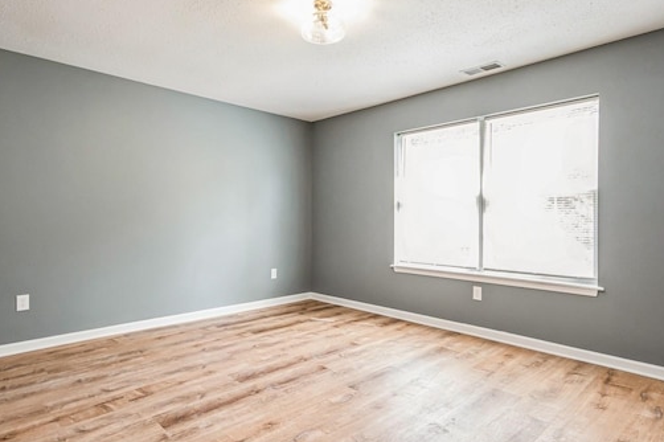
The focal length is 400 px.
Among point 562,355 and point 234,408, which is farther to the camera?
point 562,355

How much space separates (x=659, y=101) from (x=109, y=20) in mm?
3892

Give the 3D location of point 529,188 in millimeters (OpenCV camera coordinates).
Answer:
(1739, -292, 3598)

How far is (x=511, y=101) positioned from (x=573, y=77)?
0.50 metres

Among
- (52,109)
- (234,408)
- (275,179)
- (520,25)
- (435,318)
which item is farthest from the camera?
(275,179)

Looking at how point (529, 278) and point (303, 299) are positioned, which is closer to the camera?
point (529, 278)

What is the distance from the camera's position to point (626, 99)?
120 inches

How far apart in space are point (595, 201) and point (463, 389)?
71.9 inches

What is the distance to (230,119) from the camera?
4607mm

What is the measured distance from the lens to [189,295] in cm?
424

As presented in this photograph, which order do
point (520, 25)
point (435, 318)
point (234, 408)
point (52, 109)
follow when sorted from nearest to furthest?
1. point (234, 408)
2. point (520, 25)
3. point (52, 109)
4. point (435, 318)

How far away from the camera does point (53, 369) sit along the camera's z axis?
9.27ft

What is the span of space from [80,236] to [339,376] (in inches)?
102

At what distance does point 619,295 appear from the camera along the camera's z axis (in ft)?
10.2

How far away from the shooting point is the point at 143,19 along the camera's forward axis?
2585 mm

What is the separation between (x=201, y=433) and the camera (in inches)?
81.0

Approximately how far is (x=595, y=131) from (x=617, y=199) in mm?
559

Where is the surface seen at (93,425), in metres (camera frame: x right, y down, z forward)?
(-1.29, 1.10, 2.10)

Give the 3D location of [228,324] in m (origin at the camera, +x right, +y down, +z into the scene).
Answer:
(-1.09, 1.07, 4.10)

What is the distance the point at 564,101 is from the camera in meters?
3.35

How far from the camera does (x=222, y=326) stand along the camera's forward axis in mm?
4044

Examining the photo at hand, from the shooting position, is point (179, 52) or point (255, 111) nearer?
point (179, 52)

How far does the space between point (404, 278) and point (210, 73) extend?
9.61ft
